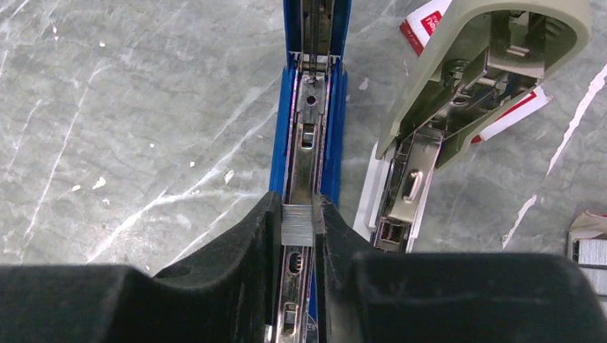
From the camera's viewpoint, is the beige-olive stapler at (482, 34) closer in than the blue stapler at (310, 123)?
Yep.
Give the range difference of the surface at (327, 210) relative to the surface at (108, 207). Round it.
-8cm.
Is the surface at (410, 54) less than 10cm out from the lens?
Nope.
